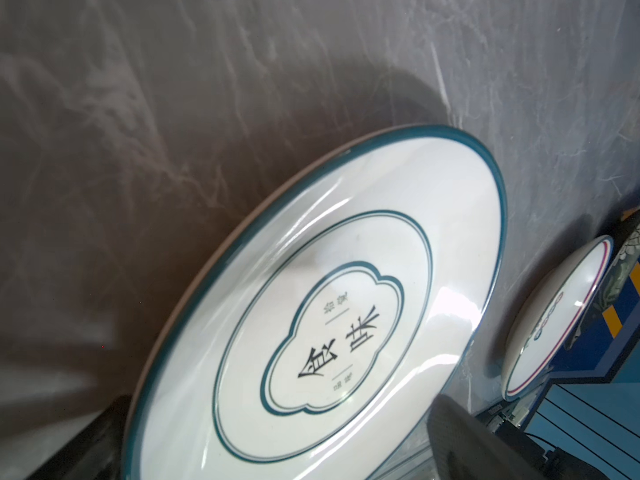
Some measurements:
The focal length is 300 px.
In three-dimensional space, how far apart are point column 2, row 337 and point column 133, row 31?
Roughly 7.7 cm
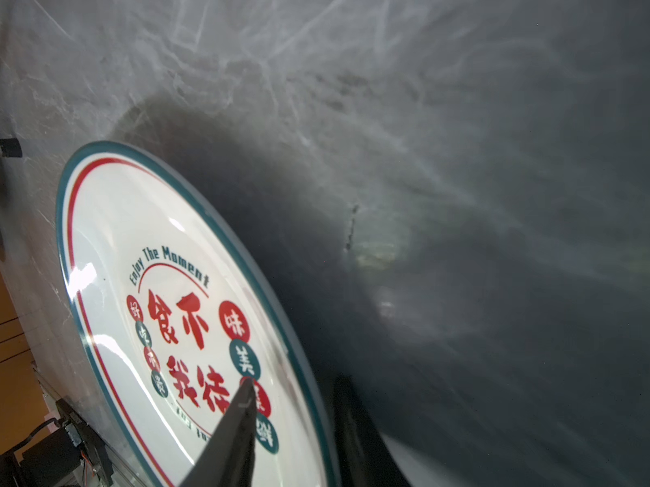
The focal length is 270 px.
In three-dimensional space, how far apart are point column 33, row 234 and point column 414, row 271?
Roughly 39.4 cm
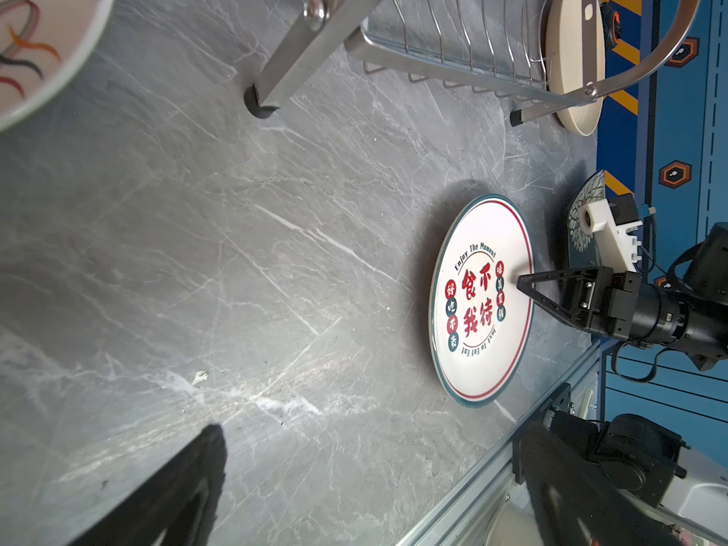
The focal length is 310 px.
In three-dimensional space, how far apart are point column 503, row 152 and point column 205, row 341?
Roughly 34.5 cm
